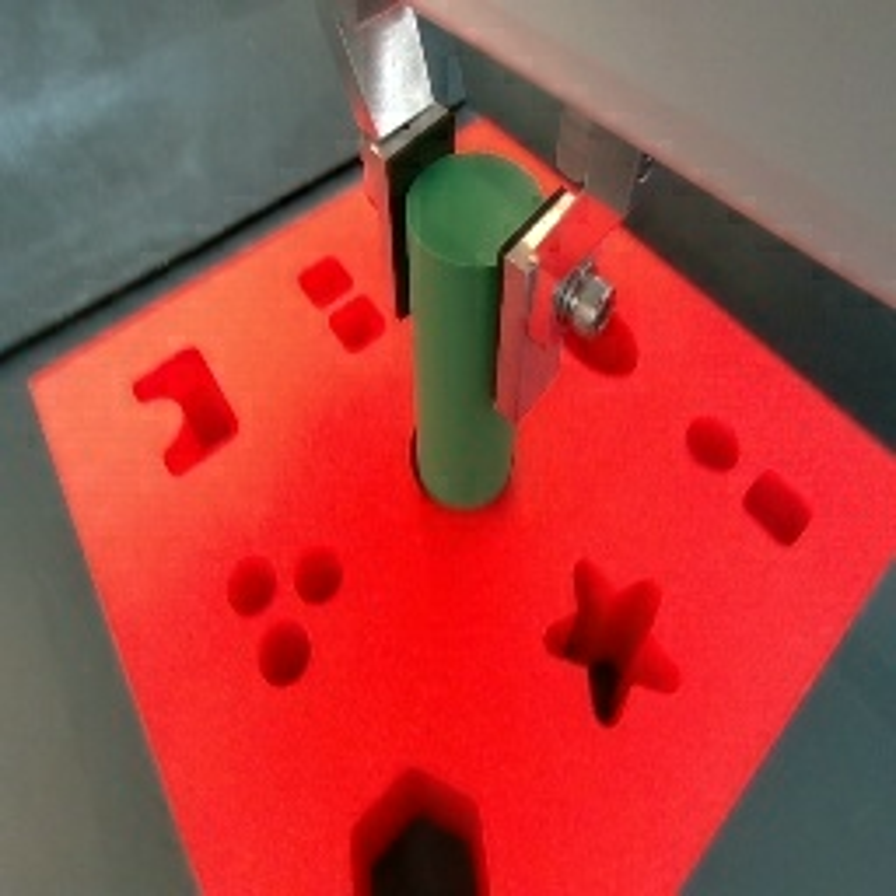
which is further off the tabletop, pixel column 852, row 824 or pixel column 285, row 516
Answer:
pixel column 285, row 516
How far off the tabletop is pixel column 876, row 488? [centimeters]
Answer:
4.7 cm
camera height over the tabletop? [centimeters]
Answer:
20.1 cm
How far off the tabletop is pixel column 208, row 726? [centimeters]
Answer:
5.0 cm
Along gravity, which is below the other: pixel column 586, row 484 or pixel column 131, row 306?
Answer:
pixel column 131, row 306
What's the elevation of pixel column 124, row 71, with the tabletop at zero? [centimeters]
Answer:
5.1 cm
